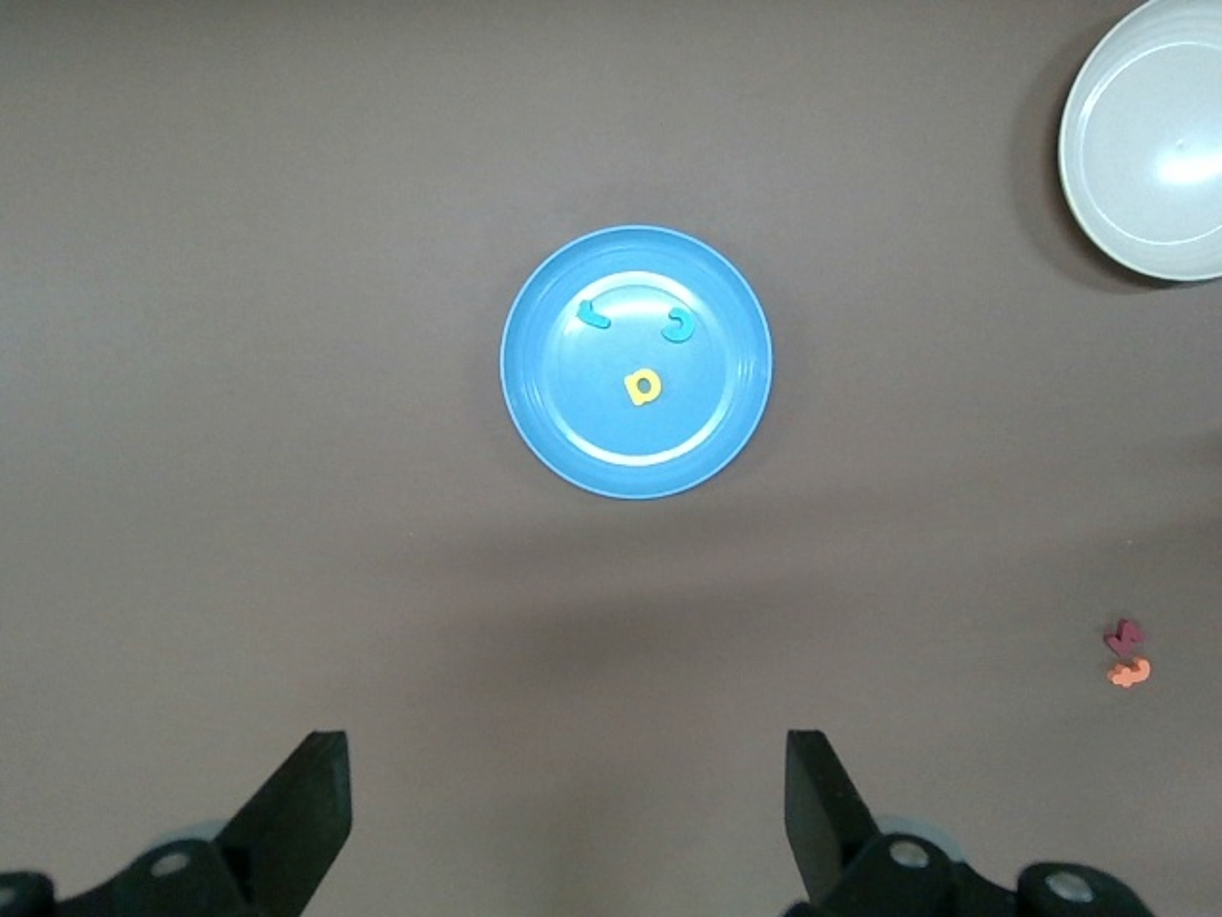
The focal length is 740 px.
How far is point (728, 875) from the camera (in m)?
0.617
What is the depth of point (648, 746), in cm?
60.1
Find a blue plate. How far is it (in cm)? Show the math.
Position in the image: (573, 411)
Endpoints: (499, 362), (774, 362)
Span in pixels = 774 − 499 = 275 px
Actual span ≈ 20.1 cm
Distance = focal length × actual span ÷ span in pixels = 740 × 20.1 ÷ 275 = 54.1 cm
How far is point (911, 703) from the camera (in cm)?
59.7
